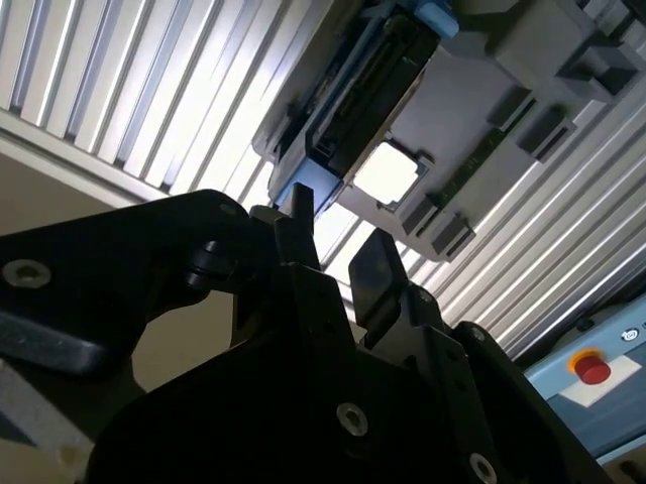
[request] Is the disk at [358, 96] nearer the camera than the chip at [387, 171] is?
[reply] Yes
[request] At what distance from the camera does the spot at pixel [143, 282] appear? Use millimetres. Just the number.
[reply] 75
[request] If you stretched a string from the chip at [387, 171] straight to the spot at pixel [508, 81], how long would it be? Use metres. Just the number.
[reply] 0.113
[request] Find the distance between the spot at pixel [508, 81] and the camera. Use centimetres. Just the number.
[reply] 30.1
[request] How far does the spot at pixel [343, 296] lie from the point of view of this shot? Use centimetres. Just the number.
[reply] 39.6
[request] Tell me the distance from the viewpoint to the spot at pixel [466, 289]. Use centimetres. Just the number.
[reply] 40.5
